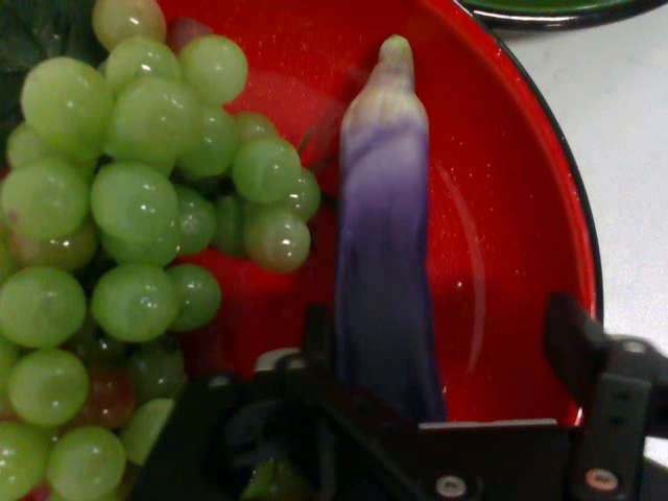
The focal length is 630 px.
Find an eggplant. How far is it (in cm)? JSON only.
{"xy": [383, 315], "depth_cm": 18.3}
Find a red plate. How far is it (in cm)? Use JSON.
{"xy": [514, 237], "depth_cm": 22.0}
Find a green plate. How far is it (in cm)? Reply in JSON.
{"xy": [497, 18], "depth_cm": 21.9}
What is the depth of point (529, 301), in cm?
21.7
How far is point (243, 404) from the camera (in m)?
0.130
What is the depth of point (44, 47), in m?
0.186
